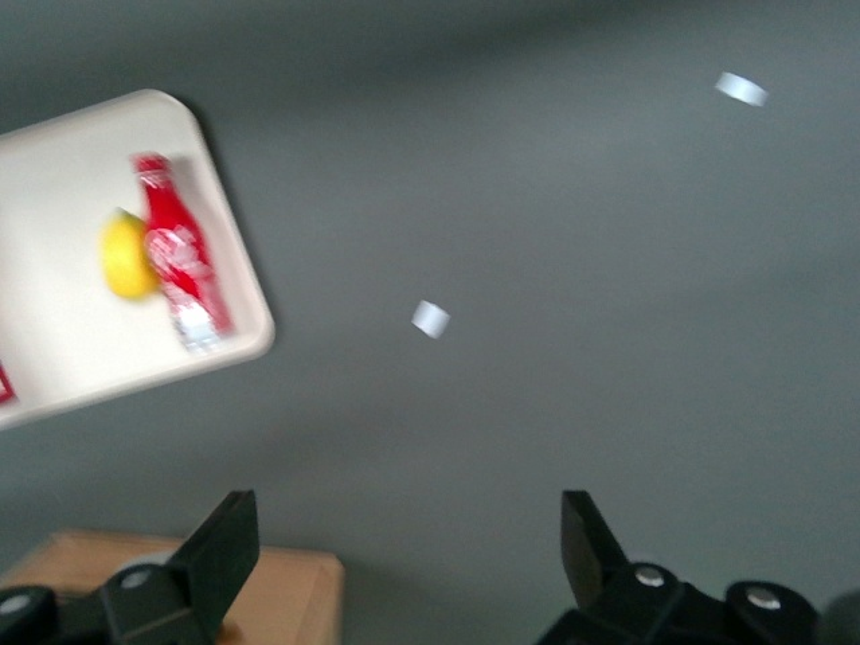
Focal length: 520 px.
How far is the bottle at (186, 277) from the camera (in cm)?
47.5
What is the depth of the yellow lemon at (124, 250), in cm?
45.5
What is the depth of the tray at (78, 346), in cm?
48.3
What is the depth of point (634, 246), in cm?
50.0
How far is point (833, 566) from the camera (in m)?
0.597
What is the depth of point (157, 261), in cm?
46.4
